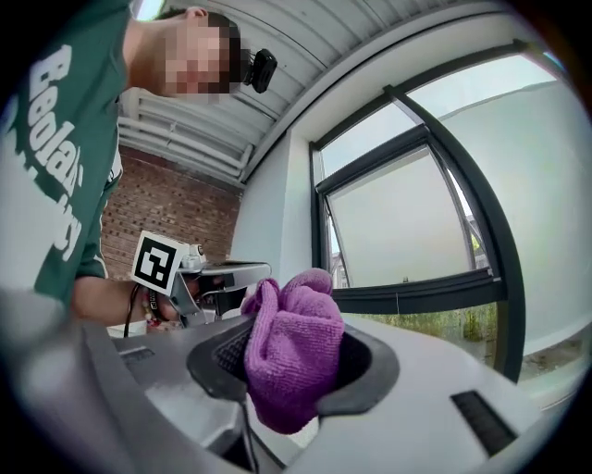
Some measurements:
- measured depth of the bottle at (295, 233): Not found
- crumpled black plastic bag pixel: Not in view
